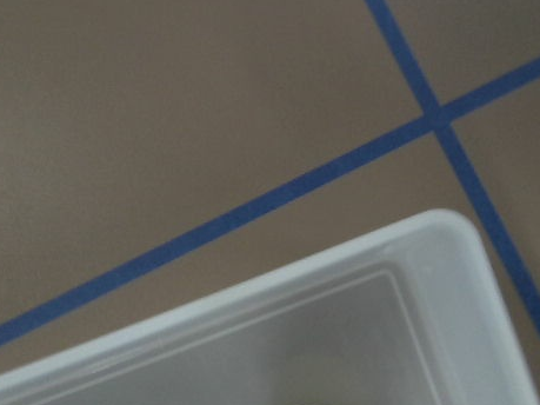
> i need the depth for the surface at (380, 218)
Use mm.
around 285 millimeters
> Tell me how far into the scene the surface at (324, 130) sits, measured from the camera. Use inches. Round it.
around 12 inches
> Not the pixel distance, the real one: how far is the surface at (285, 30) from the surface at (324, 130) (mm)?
around 61 millimeters
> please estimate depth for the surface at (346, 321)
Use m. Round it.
around 0.28 meters
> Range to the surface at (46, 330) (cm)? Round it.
around 29 centimeters
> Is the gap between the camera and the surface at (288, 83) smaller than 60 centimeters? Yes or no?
yes
